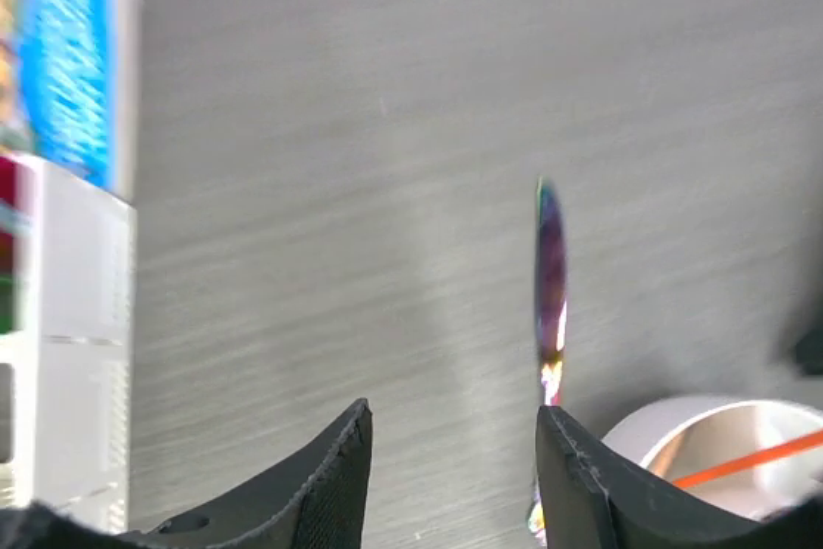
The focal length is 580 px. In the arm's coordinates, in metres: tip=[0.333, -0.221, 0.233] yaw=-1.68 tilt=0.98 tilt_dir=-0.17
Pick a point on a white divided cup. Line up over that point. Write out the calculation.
White divided cup: pixel (726, 428)
Where the gripper would land: (430, 405)
Error right in the picture ≈ 0.186 m
Error up in the picture ≈ -0.015 m
Picture right, in the arm's axes = (cos(yaw), sin(yaw)) = (cos(-1.68), sin(-1.68)) = (-0.109, -0.994)
Picture up, in the arm's axes = (-sin(yaw), cos(yaw)) = (0.994, -0.109)
Move = error right × picture right + error up × picture up = 0.186 × (-0.109, -0.994) + (-0.015) × (0.994, -0.109) = (-0.035, -0.183) m
Target = tip + move = (0.333, -0.221) + (-0.035, -0.183) = (0.298, -0.404) m
Length of the move = √((-0.035)² + (-0.183)²) = 0.186 m
Already lined up (within 0.02 m)? 0.186 ≥ 0.02, so no
